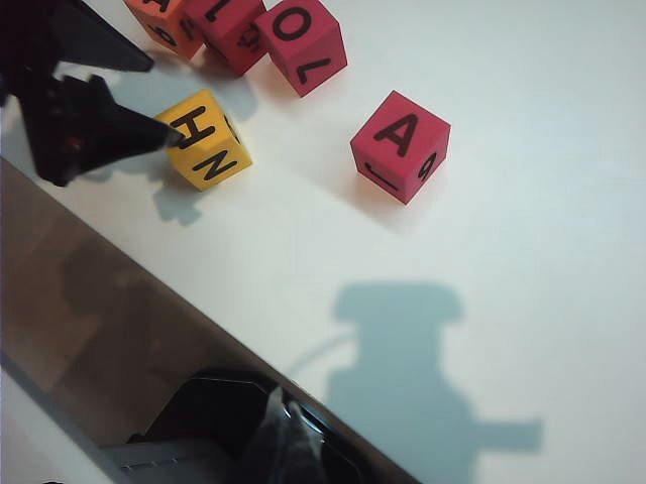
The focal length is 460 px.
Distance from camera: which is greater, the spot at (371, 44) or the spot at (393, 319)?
spot at (371, 44)

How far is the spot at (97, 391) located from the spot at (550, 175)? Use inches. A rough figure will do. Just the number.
47

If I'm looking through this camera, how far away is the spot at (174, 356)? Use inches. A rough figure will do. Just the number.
46

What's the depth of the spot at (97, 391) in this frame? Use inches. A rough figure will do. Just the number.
46

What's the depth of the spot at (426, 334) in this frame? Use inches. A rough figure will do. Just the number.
13

